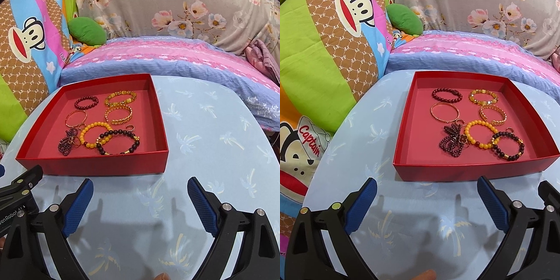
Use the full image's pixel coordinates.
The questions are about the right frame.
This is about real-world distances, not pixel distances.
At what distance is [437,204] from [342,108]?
0.946 ft

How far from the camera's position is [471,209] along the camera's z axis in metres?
0.142

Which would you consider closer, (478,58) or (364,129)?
(364,129)

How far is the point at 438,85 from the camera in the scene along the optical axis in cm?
30.2

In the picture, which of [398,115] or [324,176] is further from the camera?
[398,115]

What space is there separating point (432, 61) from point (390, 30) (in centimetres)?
31.7

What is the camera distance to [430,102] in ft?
0.905

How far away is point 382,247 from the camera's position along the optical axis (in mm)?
119

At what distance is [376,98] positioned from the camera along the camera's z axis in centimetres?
31.0

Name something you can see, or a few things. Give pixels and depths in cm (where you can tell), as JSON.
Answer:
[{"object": "light-blue table", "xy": [404, 215], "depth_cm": 14.5}, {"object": "cartoon-print pillow", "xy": [307, 75]}, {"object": "red tray", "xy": [469, 171], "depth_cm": 13.8}, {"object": "thin gold bangle", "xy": [444, 112]}, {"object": "gold chain cuff", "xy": [493, 115]}]

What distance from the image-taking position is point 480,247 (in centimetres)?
10.8

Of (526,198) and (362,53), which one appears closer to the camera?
(526,198)

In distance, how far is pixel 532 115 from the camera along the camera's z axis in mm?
181

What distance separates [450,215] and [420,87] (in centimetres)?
28.5

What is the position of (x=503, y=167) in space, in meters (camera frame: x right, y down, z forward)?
(0.096, 0.031, 0.129)

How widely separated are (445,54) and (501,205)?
19.53 inches

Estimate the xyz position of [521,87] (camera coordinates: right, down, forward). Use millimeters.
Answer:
(329, -171, 315)

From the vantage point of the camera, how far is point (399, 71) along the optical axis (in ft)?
1.360
